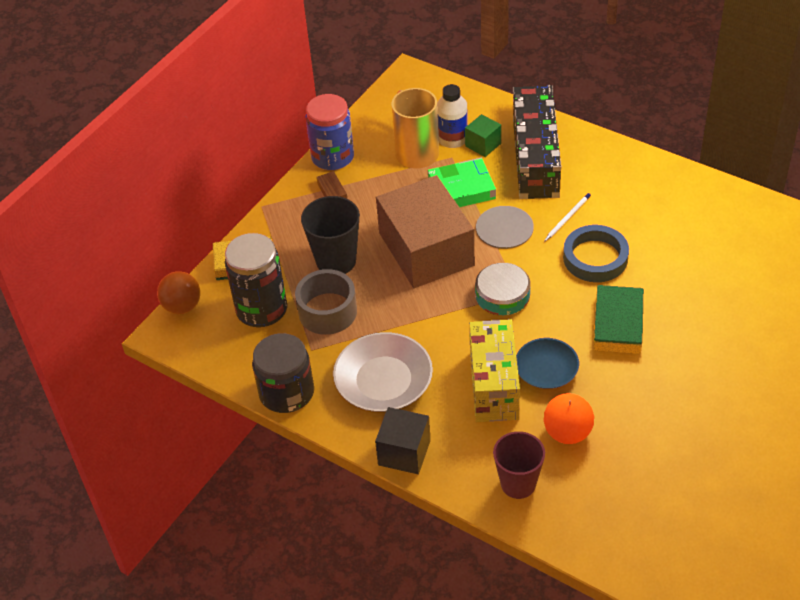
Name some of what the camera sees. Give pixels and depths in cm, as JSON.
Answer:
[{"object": "cup", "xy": [330, 224], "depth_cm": 214.5}, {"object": "jar", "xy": [283, 373], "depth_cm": 189.9}]

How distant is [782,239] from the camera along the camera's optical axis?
7.019 ft

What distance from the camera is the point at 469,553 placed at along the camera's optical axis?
9.332ft

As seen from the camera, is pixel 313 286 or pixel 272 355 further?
pixel 313 286

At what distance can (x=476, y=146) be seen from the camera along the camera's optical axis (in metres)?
2.296

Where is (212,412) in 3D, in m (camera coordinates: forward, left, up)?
(2.893, 0.403, -0.242)

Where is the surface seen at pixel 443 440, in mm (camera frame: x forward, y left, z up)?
(1923, -62, -201)

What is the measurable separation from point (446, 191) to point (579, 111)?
1.694m

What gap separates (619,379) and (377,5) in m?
2.377

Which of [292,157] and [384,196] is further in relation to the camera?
[292,157]

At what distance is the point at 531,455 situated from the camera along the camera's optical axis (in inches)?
72.83

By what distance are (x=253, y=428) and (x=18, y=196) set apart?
1121 mm

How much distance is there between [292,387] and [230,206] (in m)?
0.793

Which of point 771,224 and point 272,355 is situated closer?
point 272,355

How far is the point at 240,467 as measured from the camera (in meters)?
3.018

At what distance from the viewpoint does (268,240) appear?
6.599 feet

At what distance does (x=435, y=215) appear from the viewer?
2.096 metres

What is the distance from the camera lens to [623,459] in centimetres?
188.5
